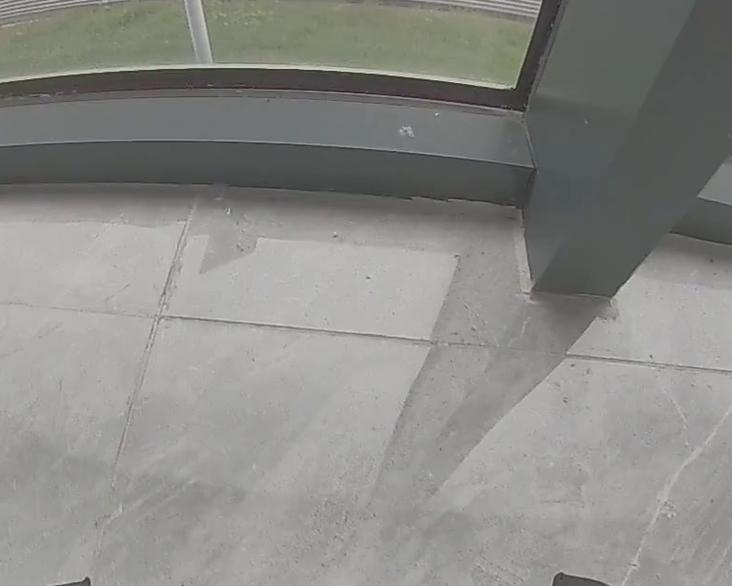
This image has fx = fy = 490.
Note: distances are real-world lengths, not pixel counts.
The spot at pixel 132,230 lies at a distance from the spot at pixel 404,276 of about 8.1 inches.
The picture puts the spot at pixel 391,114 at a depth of 14.3 inches.
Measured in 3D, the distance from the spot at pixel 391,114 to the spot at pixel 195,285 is 7.6 inches.
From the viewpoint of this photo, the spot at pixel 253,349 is 12.0 inches away.
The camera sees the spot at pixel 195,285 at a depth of 12.8 inches.
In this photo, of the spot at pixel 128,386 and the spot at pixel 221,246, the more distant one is the spot at pixel 221,246.
